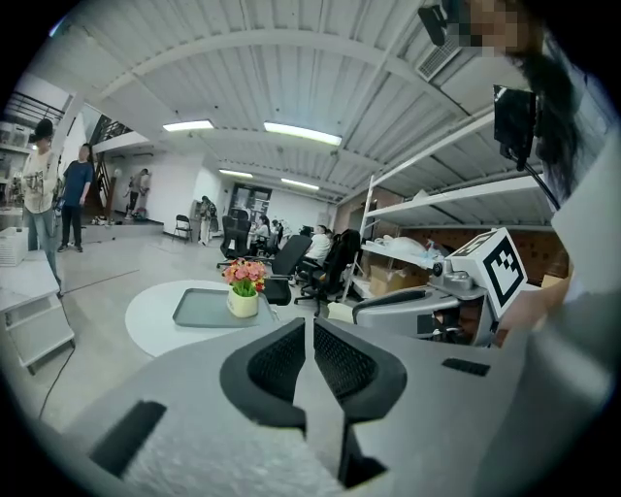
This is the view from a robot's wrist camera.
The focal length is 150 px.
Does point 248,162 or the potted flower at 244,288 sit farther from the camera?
point 248,162
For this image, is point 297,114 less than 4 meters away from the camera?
yes
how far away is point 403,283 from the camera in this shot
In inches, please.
43.4
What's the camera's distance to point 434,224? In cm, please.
132.7
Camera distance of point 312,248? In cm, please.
285.0
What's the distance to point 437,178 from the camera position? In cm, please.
110.9
